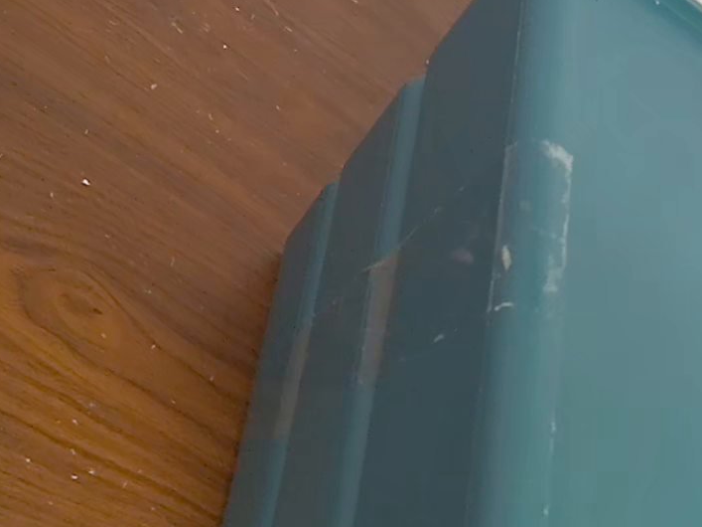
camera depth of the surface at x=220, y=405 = 0.348 m
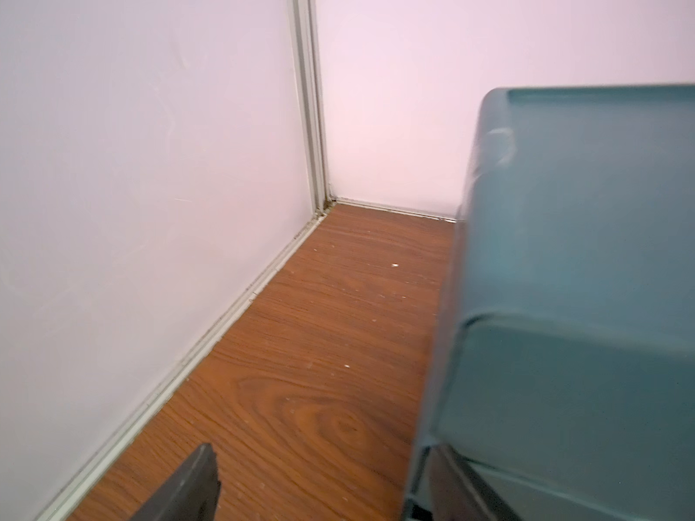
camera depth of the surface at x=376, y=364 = 0.318 m
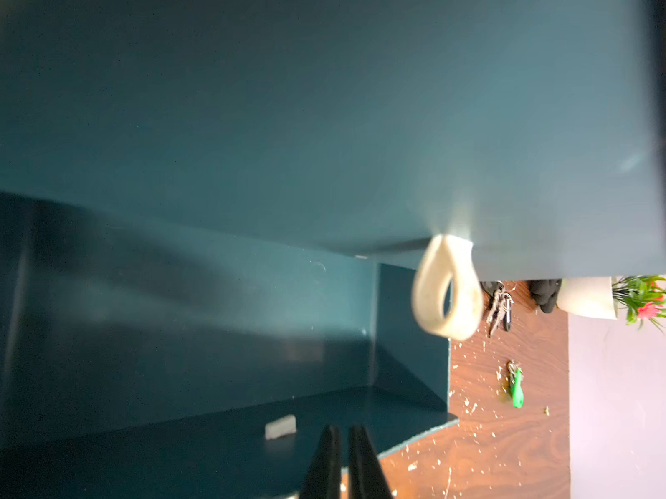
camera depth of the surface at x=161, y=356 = 0.124 m
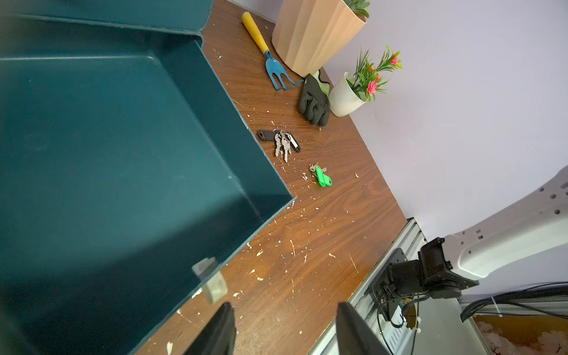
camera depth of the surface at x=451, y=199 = 0.601 m
